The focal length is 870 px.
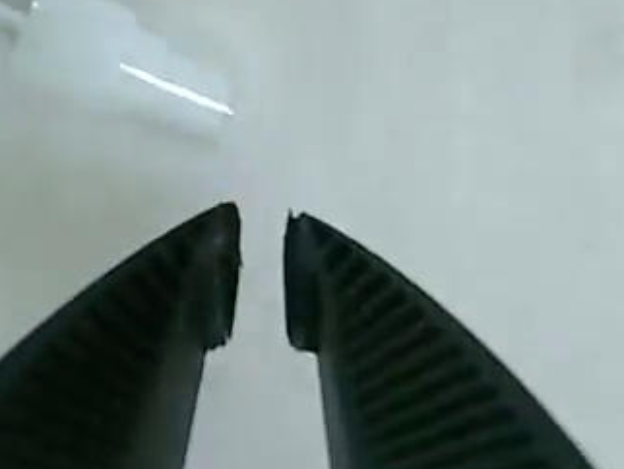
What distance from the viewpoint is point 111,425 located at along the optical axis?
0.311 ft

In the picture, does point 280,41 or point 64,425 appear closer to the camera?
point 64,425

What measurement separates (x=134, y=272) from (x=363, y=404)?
0.039 meters

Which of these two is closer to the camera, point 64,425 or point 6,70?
point 64,425

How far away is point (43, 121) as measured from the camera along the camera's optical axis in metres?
0.181

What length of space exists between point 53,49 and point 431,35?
0.075m

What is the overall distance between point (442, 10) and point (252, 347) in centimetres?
9.2

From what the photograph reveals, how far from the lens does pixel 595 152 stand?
0.176 metres

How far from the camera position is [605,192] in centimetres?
18.1

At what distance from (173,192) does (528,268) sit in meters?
0.079

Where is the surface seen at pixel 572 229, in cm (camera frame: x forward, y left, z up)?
(18.6, -5.5, 0.1)

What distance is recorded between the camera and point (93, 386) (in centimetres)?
10.0

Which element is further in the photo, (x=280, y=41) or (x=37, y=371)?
(x=280, y=41)

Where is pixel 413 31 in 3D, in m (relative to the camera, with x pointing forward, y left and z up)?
(0.165, -0.020, 0.039)

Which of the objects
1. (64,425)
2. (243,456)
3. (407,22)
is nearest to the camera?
(64,425)

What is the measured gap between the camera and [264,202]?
0.187 meters

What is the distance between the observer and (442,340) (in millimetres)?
109

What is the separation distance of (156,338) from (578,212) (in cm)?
10.7

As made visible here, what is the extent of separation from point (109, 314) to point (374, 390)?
3.5 centimetres

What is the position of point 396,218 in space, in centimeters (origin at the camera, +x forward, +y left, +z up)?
(18.7, -1.8, 0.4)

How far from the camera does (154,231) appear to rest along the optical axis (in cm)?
19.3

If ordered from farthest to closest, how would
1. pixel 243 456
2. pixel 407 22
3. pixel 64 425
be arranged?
1. pixel 243 456
2. pixel 407 22
3. pixel 64 425

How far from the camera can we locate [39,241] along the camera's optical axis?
197 millimetres
